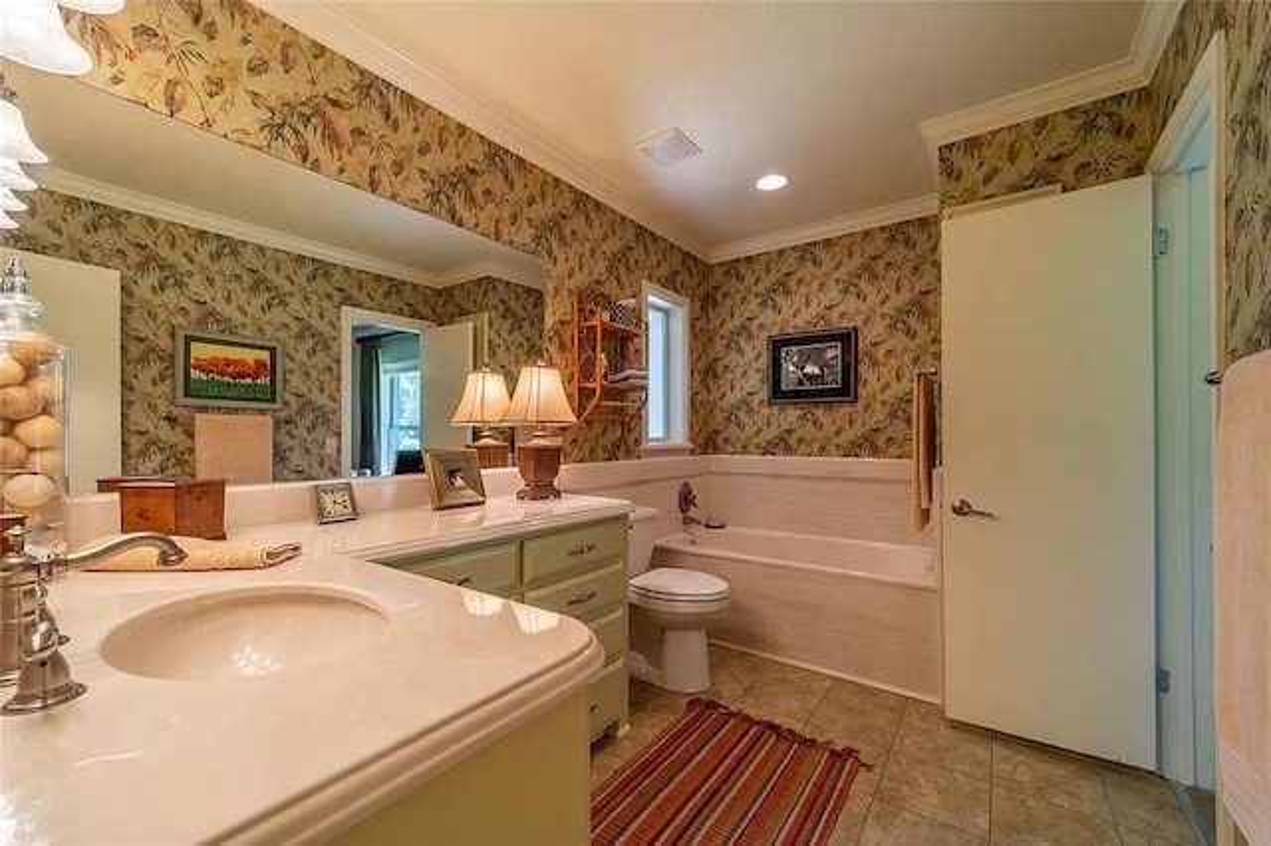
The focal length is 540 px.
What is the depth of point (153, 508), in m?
1.226
